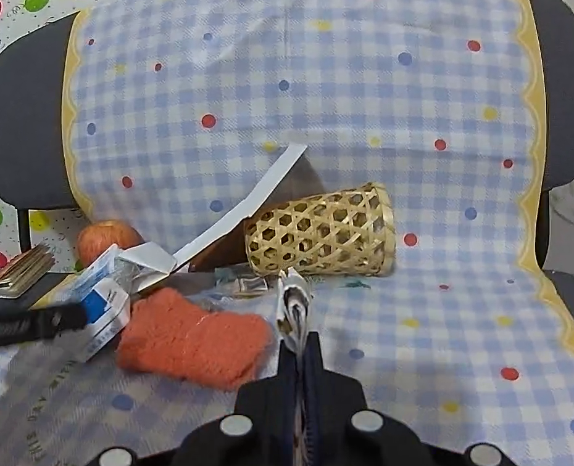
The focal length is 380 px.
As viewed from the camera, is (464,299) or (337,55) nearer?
(464,299)

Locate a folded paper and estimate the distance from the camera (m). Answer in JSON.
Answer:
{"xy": [294, 299], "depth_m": 0.129}

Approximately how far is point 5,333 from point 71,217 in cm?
52.2

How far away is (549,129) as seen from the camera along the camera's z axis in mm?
342

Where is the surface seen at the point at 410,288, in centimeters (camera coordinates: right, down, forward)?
(12.3, 5.4, 36.2)

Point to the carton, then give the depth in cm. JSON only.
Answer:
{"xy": [102, 306], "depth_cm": 25.9}

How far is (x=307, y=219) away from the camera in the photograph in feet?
1.126

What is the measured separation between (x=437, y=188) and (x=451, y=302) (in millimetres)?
130

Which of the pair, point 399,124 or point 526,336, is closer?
point 526,336

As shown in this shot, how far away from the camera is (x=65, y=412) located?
219 millimetres

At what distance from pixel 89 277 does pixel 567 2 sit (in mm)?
840

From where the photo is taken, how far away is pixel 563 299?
30.5cm

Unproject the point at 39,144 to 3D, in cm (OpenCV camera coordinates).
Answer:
(-33.4, -12.6, 42.8)

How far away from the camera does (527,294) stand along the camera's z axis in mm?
325

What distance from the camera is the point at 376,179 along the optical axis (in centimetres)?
40.1

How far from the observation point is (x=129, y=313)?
10.78 inches

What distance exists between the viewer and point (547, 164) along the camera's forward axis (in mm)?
354

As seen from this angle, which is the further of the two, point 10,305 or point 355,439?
point 10,305

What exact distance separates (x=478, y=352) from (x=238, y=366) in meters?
0.187
